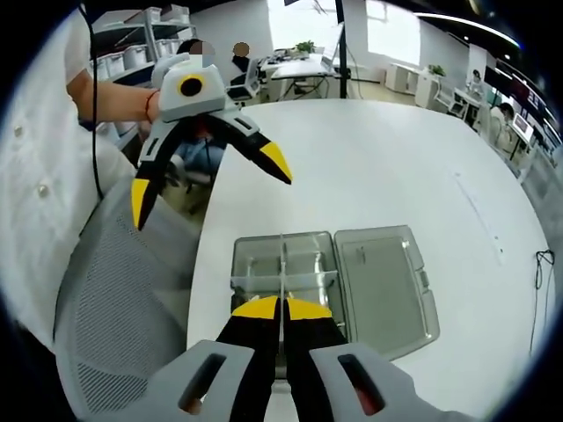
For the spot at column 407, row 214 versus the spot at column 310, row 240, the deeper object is the spot at column 407, row 214.
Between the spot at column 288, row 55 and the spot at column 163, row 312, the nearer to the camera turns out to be the spot at column 163, row 312.
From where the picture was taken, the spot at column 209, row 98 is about 0.16 metres away.
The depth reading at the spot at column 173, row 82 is 0.13 metres.
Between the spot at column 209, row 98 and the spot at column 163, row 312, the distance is 0.28 metres.
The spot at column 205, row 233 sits 0.28 metres from the camera.
